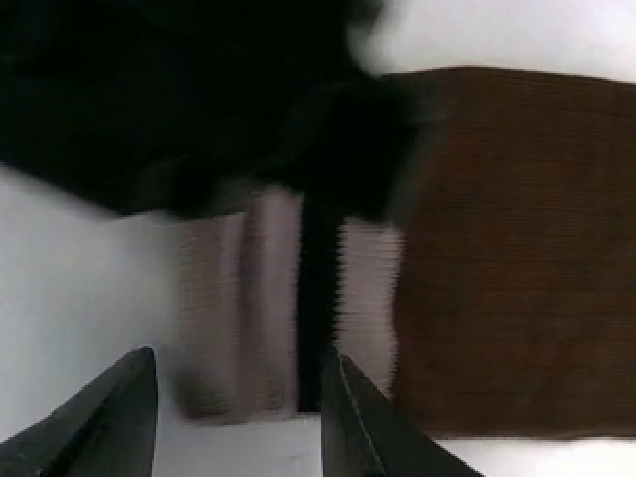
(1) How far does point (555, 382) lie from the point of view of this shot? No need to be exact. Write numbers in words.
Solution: Eighteen centimetres.
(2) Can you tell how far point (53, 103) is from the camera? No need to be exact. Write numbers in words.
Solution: Six centimetres.
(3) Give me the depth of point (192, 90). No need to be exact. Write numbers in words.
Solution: Six centimetres.
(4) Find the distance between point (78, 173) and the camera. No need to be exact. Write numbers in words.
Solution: Seven centimetres.
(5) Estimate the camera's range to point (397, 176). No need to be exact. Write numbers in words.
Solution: Six centimetres.
